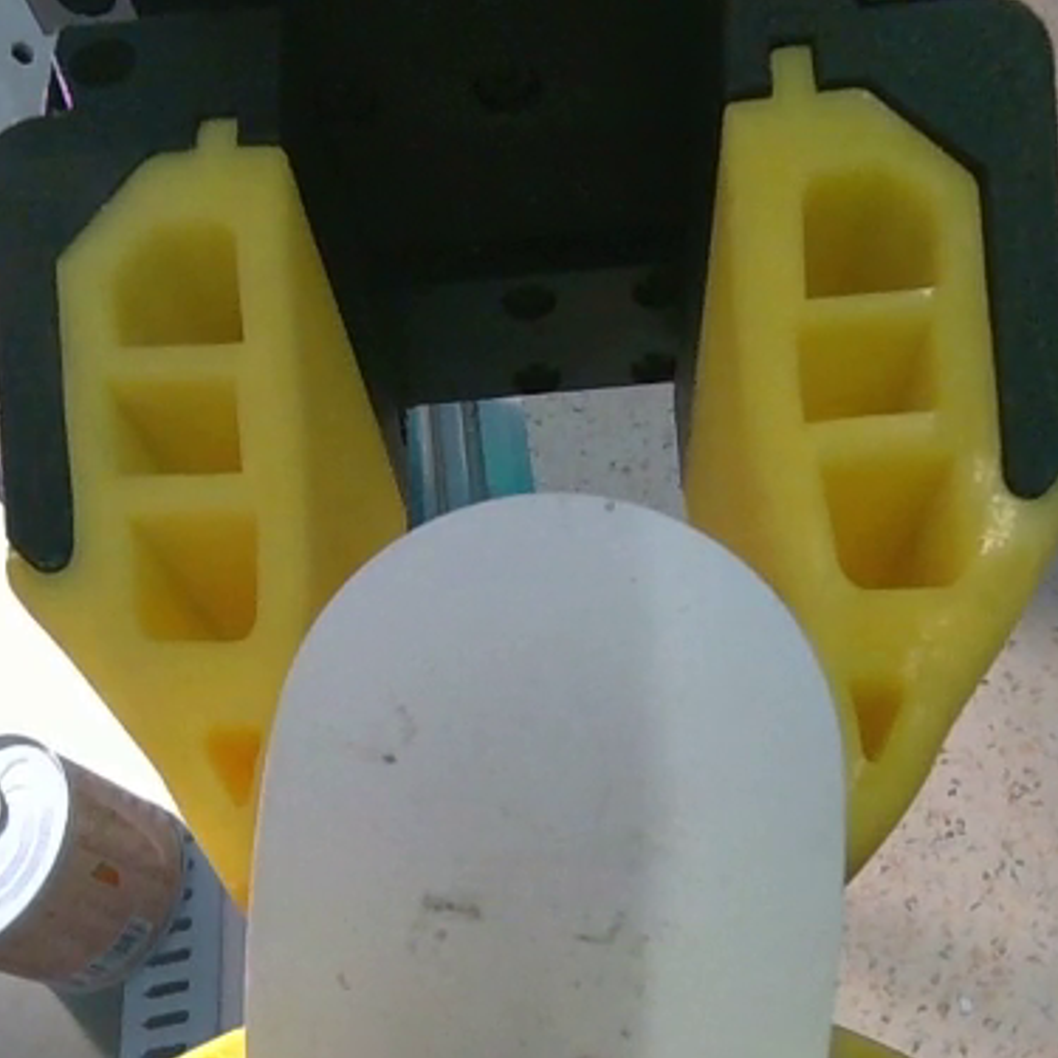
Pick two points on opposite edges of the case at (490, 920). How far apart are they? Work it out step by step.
True size ≈ 3.8 cm
Opposite edges: (253, 903), (835, 945)
Size in pixels = √((835 - 253)² + (945 - 903)²) = 584 px
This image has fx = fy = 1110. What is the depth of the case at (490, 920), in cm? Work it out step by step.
Distance = focal length · true size / size in pixels = 1110 · 3.8 / 584 = 7.2 cm
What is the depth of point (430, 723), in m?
0.073
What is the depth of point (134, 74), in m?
0.091
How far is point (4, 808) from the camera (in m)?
0.355
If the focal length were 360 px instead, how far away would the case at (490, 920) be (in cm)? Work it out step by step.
Distance = focal length · true size / size in pixels = 360 · 3.8 / 584 = 2.3 cm
